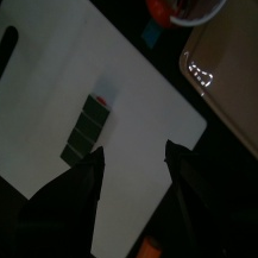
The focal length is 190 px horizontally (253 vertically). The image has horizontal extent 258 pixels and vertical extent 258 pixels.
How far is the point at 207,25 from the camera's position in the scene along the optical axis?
0.286 meters

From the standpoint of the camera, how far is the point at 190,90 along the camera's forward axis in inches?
11.76

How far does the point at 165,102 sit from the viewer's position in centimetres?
30.0

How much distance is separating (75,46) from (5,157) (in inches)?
7.11

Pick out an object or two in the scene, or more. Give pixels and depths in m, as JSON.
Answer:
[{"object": "pink tray", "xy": [240, 88], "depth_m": 0.298}]

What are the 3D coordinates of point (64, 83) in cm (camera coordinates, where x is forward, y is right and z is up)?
(29.2, -10.2, 5.4)

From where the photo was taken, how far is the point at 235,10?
285mm

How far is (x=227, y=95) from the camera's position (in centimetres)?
29.9

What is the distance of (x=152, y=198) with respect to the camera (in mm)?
319

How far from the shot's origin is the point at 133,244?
0.328 m

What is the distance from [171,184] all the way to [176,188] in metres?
0.199

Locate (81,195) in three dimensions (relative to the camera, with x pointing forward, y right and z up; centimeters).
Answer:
(8.9, -2.3, -2.4)

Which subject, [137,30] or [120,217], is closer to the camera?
[137,30]

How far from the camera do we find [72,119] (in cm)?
30.0

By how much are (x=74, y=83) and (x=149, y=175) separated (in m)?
0.166

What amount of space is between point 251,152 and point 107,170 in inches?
9.48
